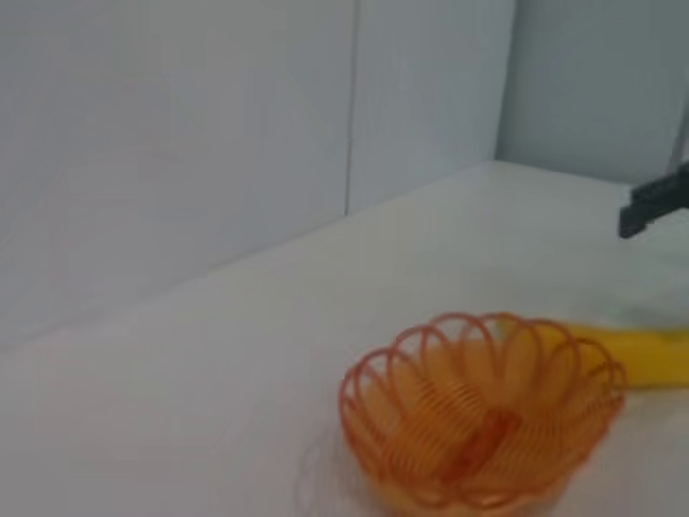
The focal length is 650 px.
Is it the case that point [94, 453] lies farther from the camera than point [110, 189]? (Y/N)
N.
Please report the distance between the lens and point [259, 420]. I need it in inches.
Approx. 15.3 inches.
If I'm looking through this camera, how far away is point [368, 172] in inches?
Approx. 28.5 inches.
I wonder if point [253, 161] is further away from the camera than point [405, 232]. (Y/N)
N.
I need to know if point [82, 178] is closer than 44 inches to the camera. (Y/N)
Y.
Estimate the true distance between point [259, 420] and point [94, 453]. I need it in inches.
Approx. 3.6 inches.
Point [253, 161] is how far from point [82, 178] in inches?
Approx. 6.4 inches.
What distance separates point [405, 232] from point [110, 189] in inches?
Approx. 12.7 inches.
